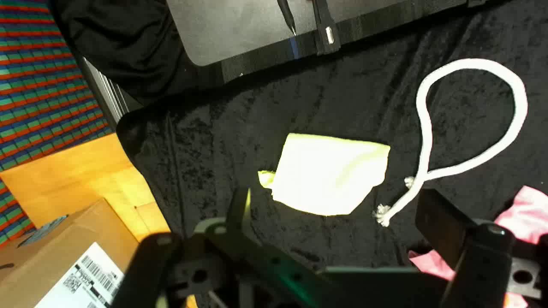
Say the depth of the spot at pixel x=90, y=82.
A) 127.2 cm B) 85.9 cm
A
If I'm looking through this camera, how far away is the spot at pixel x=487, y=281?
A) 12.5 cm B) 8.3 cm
B
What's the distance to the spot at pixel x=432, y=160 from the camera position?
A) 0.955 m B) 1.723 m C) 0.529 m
C
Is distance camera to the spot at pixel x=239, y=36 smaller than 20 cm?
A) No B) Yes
A
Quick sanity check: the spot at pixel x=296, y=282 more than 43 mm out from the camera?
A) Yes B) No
A
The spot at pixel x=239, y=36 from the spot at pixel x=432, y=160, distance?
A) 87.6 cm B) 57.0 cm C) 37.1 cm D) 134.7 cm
C
